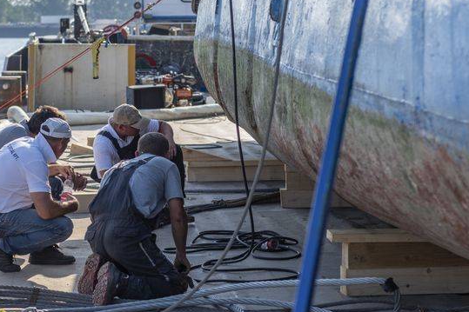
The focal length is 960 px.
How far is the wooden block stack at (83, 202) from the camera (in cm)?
800.8
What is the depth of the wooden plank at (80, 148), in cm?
1157.8
